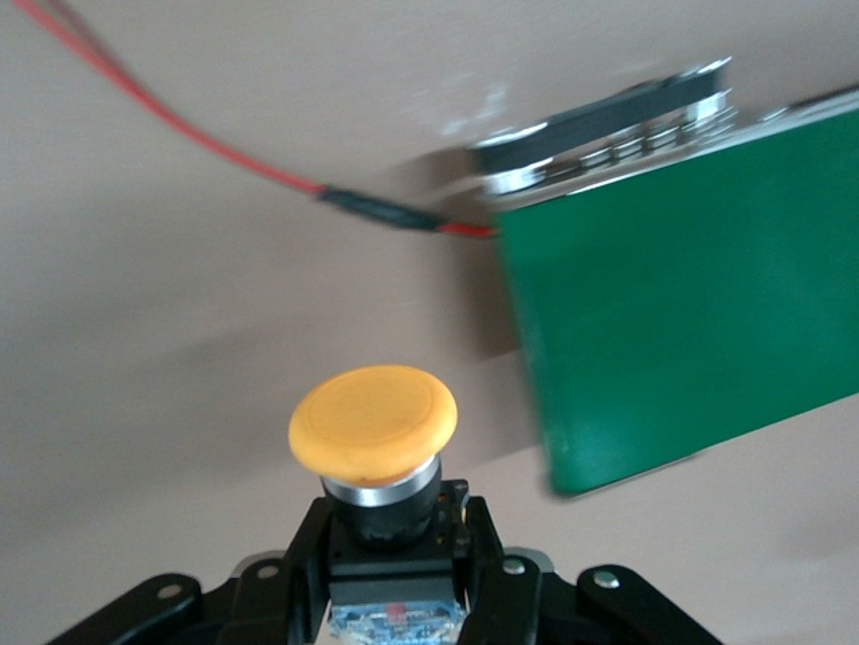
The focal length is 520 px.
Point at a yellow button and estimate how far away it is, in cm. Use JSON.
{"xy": [373, 422], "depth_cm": 11.9}
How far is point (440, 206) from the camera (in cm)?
25.8
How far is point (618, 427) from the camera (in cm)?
24.6
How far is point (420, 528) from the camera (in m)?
0.13
